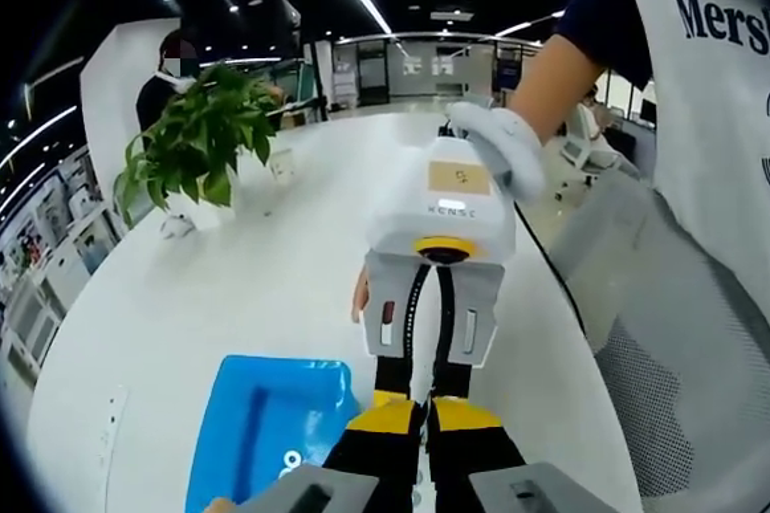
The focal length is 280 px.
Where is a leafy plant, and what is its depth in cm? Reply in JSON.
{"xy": [218, 117], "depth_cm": 32.2}
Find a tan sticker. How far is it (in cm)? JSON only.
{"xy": [447, 176], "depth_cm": 11.1}
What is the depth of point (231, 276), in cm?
36.2
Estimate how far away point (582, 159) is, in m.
1.720
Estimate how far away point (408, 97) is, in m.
5.342
